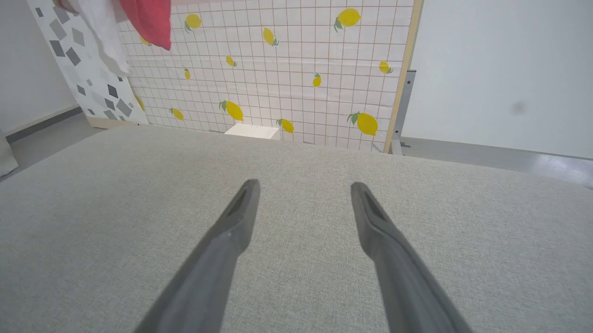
nearer item, the surface at (146, 94) vs the lemon-print grid panel at (296, 59) ... the lemon-print grid panel at (296, 59)
the surface at (196, 87) camera depth ... 1.04m
the surface at (50, 166) camera range ... 0.43m
